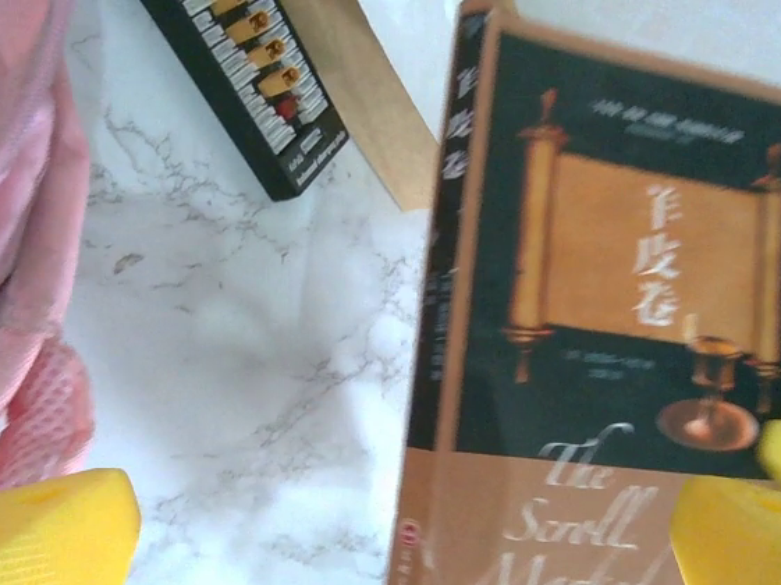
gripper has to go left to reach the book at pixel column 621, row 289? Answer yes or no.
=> No.
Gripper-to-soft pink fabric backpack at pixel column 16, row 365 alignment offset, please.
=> Left: 3.8in; up: 0.0in.
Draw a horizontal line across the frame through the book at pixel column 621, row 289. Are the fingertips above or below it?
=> Below.
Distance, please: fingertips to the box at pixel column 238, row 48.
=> 9.8in.
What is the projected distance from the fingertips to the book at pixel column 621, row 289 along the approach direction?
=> 3.9in.
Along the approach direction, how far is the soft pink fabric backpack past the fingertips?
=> 1.6in.
